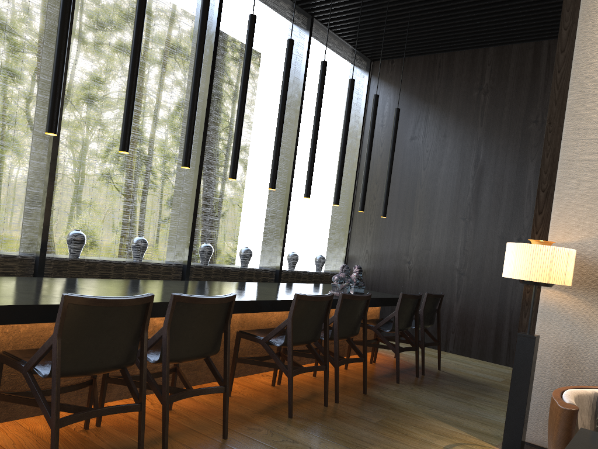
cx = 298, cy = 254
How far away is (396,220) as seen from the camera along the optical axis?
721 centimetres

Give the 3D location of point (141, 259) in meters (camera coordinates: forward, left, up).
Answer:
(4.87, 1.48, -0.04)

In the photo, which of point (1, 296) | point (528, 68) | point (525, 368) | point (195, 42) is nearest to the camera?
point (1, 296)

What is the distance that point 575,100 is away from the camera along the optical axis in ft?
10.6

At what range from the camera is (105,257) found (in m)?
4.57

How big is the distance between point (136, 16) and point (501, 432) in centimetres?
371

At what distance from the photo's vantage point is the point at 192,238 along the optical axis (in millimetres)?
5254

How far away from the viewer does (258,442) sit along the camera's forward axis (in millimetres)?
2949

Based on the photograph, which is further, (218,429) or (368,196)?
(368,196)

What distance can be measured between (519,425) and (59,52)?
131 inches

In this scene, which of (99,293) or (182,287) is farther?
(182,287)

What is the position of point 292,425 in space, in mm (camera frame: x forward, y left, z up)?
(3288, 43, -1085)

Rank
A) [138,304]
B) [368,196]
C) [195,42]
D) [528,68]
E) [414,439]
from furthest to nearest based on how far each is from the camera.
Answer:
[368,196] > [528,68] > [195,42] > [414,439] > [138,304]

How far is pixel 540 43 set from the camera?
6216 mm

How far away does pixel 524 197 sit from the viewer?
6228 mm

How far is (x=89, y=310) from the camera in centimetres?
224

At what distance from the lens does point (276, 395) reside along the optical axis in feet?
12.8

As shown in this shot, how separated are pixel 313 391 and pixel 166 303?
1571 mm

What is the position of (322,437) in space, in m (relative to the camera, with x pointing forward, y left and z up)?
(3.15, -0.14, -1.11)

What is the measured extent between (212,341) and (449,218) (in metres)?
4.66

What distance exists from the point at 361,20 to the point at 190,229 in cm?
335

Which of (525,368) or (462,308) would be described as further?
(462,308)

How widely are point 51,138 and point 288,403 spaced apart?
2716mm
